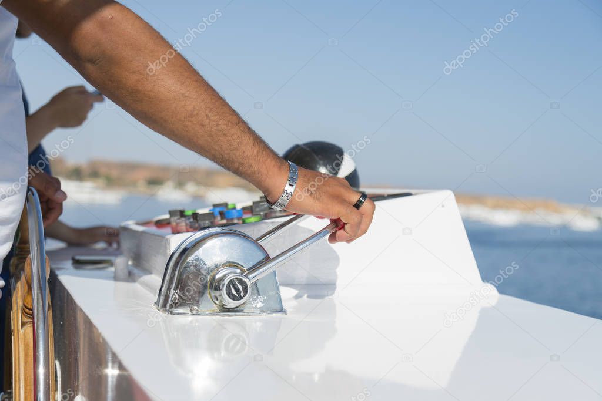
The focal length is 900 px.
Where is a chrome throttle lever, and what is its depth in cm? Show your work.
Location: (241, 282)
Endpoints: (214, 299), (335, 222)
Apparent size = sqrt((335 - 214)^2 + (299 - 222)^2) = 143 px
Real size: about 17.2 cm
Depth = focal length * real size / apparent size = 900 * 17.2 / 143 = 108.3 cm
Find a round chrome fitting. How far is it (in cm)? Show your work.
Location: (229, 287)
Endpoints: (225, 308), (234, 266)
Apparent size = sqrt((234 - 225)^2 + (308 - 266)^2) = 43 px
Real size: about 5.1 cm
Depth = focal length * real size / apparent size = 900 * 5.1 / 43 = 106.7 cm
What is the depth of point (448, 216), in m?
1.37
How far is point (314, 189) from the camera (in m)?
1.04
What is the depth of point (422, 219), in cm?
135.4
